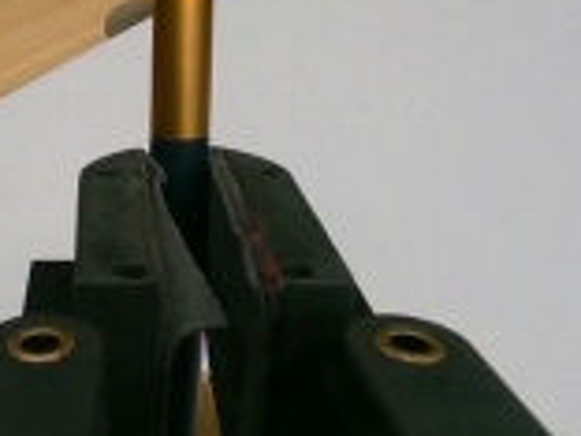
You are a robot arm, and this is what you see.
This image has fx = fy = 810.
**Question:** Next: depth of the point at (545,13) minus depth of the point at (333,95).
**Answer:** About 0.054 meters.

**Question:** Next: depth of the point at (486,27) minus depth of the point at (497,206).
**Answer:** About 0.070 meters.

**Question:** Next: depth of the point at (240,24) minus depth of the point at (571,404).
**Answer:** About 0.097 meters.

**Question:** How far away from the viewer does the point at (459,136) sit?
**Answer:** About 0.320 meters.

**Question:** What's the as-the-crow-flies distance from the point at (333,95) to the point at (240,24)?
**Answer:** About 0.056 meters.

**Question:** The point at (571,404) to the point at (459,136), how far?
**Answer:** About 0.108 meters.

